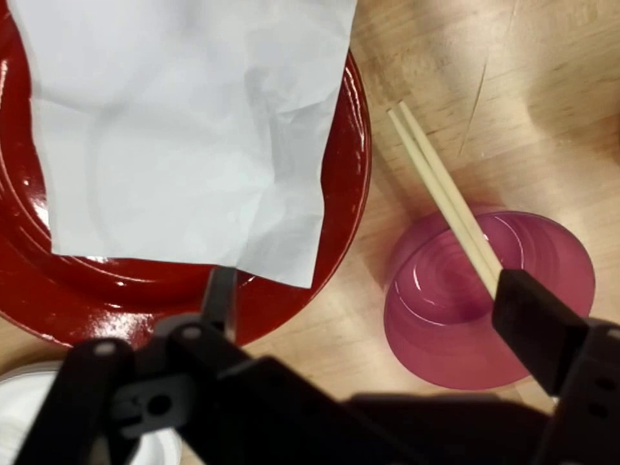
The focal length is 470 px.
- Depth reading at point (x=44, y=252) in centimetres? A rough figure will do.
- 28cm
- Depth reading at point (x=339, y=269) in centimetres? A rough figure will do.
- 31cm
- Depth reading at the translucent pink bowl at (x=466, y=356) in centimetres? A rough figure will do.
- 31cm
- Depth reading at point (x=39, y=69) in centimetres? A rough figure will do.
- 24cm
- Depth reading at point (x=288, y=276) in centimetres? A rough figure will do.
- 28cm
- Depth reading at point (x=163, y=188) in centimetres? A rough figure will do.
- 27cm
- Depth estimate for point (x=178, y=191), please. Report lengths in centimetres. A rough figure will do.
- 27cm
